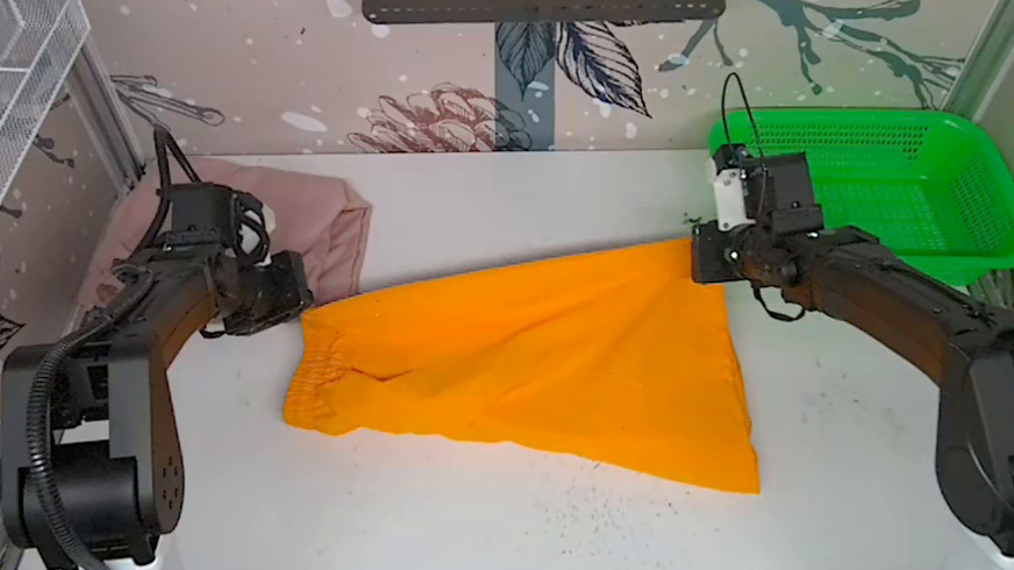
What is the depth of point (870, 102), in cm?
120.8
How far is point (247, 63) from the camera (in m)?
1.140
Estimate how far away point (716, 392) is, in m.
0.956
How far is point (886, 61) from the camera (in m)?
1.150
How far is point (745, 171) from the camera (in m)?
0.807
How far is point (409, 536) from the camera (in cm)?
87.7
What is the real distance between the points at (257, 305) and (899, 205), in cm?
86.6
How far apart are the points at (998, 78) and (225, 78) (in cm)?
104.1
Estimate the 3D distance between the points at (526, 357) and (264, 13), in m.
0.553
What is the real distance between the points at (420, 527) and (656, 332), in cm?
34.7
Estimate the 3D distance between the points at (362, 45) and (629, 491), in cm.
65.5
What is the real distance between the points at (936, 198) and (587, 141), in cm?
48.8
